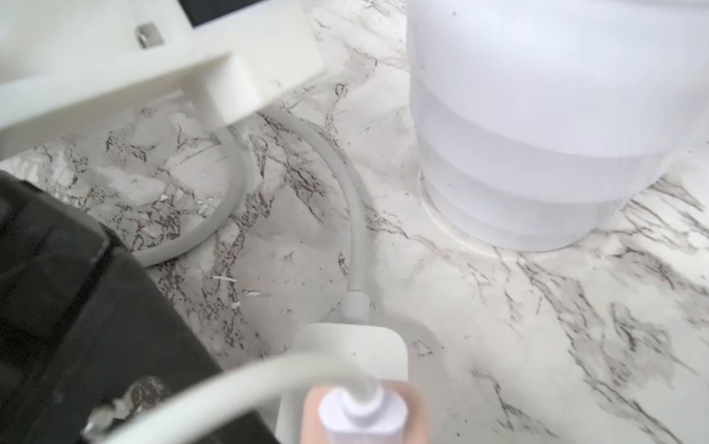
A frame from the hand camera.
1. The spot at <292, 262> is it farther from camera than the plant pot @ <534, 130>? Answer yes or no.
yes
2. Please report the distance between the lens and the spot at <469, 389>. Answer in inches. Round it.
6 inches.
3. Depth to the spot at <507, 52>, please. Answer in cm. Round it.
Roughly 13 centimeters.
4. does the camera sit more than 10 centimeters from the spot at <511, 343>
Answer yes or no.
yes
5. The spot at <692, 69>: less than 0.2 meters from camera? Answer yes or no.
yes
